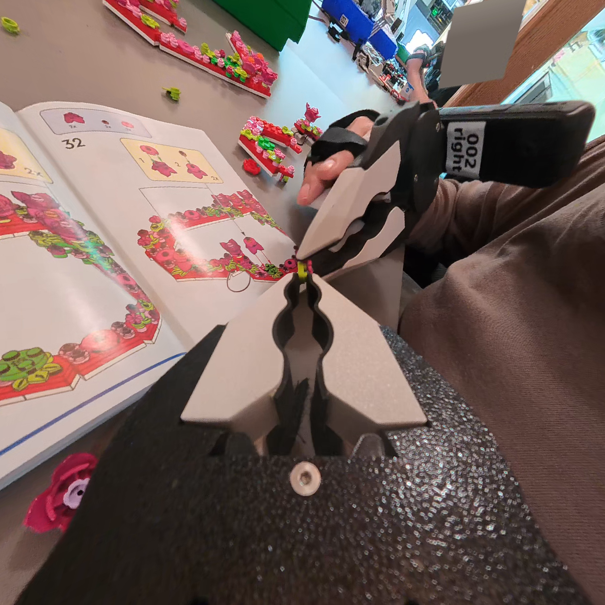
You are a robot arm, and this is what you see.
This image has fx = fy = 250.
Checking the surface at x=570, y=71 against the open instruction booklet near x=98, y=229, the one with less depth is the open instruction booklet near x=98, y=229.
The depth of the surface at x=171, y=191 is 16.8 cm.
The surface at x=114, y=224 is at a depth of 13.8 cm.
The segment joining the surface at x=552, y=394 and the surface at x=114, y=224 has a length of 26.6 cm.
